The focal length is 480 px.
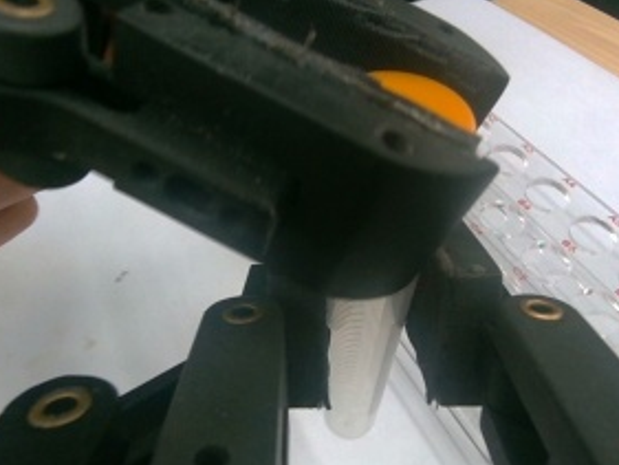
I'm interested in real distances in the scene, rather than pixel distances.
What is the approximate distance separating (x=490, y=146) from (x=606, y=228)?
0.059 metres

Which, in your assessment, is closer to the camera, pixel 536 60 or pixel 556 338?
pixel 556 338

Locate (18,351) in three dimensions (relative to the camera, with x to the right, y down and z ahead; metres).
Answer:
(-0.145, 0.060, 0.242)

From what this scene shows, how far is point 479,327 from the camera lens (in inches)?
3.02

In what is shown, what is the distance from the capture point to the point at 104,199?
304 millimetres

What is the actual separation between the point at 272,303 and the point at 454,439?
161 millimetres

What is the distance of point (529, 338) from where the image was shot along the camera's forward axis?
0.064 m

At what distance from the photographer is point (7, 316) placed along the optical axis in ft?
0.839

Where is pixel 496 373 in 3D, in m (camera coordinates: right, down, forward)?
(0.030, 0.022, 0.074)

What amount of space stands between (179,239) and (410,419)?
0.528ft

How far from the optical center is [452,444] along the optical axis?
199mm

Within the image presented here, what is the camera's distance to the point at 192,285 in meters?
0.260

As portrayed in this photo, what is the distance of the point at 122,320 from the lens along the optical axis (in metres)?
0.249

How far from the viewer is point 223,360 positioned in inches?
2.49

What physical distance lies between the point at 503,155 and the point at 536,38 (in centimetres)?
23.5

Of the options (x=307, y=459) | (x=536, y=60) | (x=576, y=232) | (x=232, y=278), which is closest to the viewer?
(x=576, y=232)

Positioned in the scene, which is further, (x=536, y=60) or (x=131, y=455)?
(x=536, y=60)

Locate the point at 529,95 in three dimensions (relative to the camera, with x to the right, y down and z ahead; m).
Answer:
(0.158, -0.098, 0.338)

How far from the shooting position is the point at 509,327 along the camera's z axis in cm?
6.8

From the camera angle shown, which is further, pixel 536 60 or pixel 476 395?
pixel 536 60

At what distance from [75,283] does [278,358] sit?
0.236 metres

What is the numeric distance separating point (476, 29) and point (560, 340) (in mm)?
391

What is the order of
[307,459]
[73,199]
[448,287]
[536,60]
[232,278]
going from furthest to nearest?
1. [536,60]
2. [73,199]
3. [232,278]
4. [307,459]
5. [448,287]
